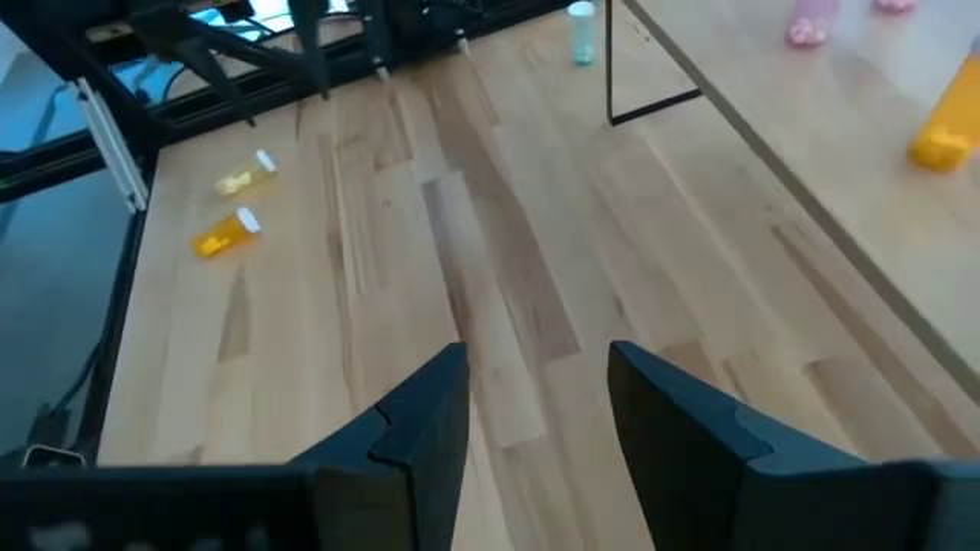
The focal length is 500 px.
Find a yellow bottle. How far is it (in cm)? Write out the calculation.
Location: (236, 228)
Edge pixels: (199, 253), (252, 218)
Apparent size = √((252 − 199)² + (253 − 218)²) = 64 px
True size ≈ 6.3 cm
Depth = focal length × true size / apparent size = 500 × 6.3 / 64 = 49.2 cm
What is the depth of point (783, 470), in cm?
5.5
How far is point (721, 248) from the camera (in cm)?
39.9
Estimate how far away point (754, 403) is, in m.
0.332
